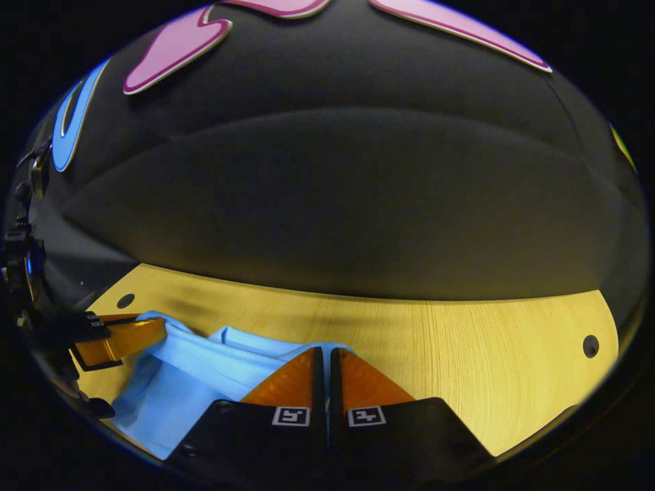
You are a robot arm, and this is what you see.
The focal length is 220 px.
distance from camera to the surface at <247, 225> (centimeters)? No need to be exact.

20 cm

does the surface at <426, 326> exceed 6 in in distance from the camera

yes

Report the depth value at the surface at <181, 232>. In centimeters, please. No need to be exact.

23 cm

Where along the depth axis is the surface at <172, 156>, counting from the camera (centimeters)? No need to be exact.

14 cm

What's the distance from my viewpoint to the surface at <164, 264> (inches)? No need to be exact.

13 in

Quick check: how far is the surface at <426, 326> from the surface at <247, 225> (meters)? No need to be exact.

0.23 m

